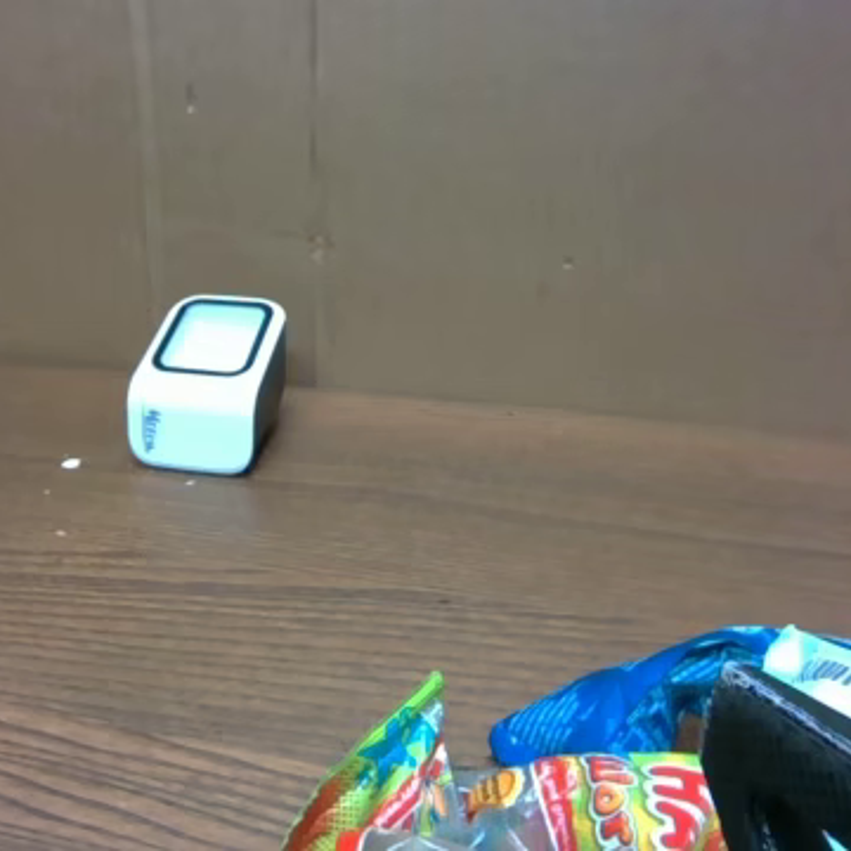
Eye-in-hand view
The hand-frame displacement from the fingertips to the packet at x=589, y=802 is 0.083 metres to the right, 0.140 metres down and 0.100 metres forward.
